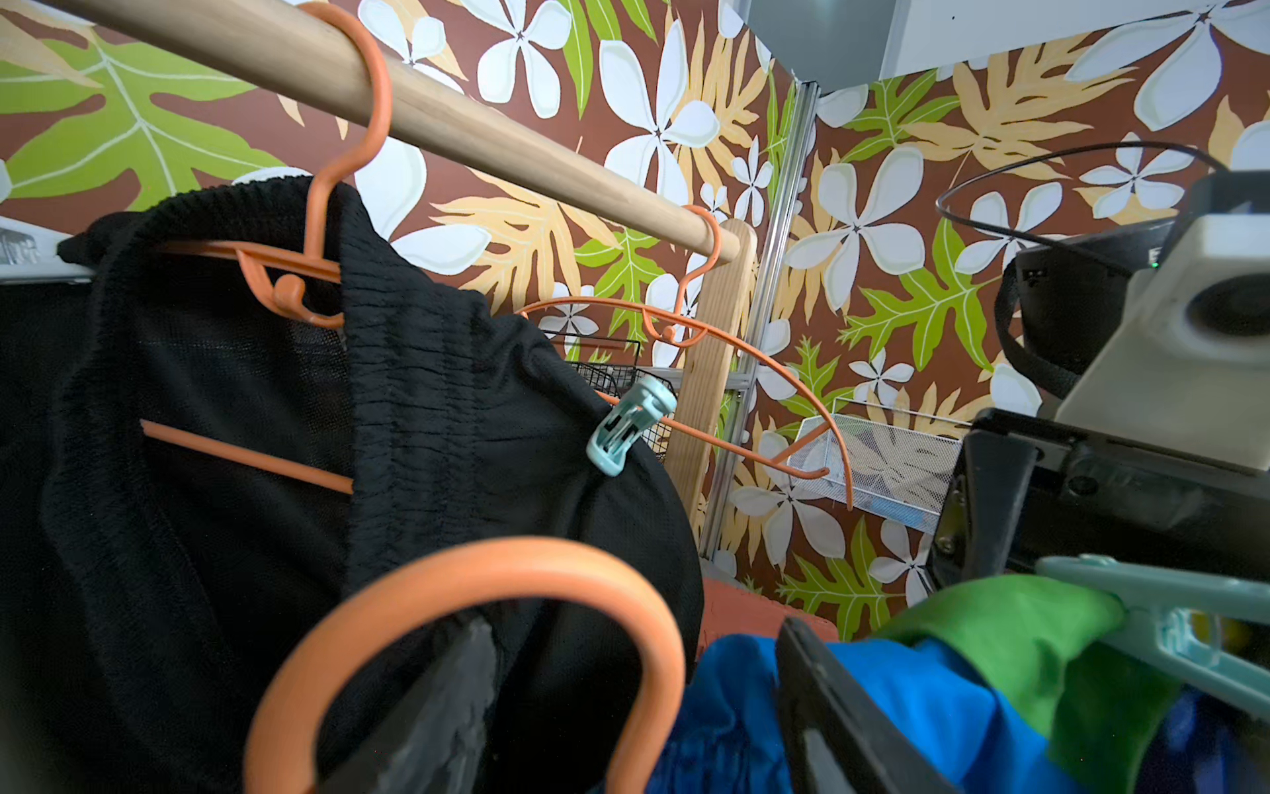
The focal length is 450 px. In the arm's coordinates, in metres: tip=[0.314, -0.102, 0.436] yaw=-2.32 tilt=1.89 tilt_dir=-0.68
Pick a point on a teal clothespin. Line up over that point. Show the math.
Teal clothespin: pixel (645, 403)
Where the gripper would land: (622, 701)
Gap right in the image ≈ -0.003 m
Gap up in the image ≈ 0.049 m
Image right, in the arm's axes = (cos(yaw), sin(yaw)) = (cos(-2.32), sin(-2.32)) = (-0.681, -0.732)
Image up, in the arm's axes = (-sin(yaw), cos(yaw)) = (0.732, -0.681)
Move = gap right × image right + gap up × image up = -0.003 × (-0.681, -0.732) + 0.049 × (0.732, -0.681) = (0.038, -0.031) m
Goal = tip + move = (0.314, -0.102) + (0.038, -0.031) = (0.352, -0.133) m
Distance to move = √(0.038² + (-0.031)²) = 0.049 m
Lined up before the move (within 0.02 m)? 0.049 ≥ 0.02, so no
